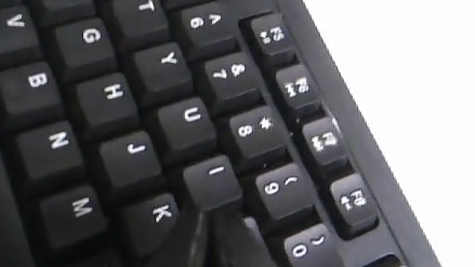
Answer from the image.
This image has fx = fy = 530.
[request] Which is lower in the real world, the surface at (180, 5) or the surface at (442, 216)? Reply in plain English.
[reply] Of the surface at (180, 5) and the surface at (442, 216), the surface at (442, 216) is lower.
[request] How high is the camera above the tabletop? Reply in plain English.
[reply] The lens's height over the tabletop is 0.164 metres.
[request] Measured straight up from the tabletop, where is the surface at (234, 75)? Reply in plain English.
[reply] Measured up from the tabletop, the surface at (234, 75) is at 0.024 metres.
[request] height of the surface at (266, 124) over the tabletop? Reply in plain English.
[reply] Measured up from the tabletop, the surface at (266, 124) is at 0.025 metres.
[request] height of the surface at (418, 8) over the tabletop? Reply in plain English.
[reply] Measured up from the tabletop, the surface at (418, 8) is at 0.000 metres.
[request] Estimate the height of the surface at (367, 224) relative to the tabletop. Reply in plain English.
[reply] Measured up from the tabletop, the surface at (367, 224) is at 0.024 metres.
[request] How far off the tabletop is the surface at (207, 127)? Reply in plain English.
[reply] The surface at (207, 127) is 0.024 metres above the tabletop.
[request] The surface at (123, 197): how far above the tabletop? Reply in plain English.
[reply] Relative to the tabletop, the height of the surface at (123, 197) is 0.022 metres.
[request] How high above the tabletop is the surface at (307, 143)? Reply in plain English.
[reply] The surface at (307, 143) is 0.026 metres above the tabletop.
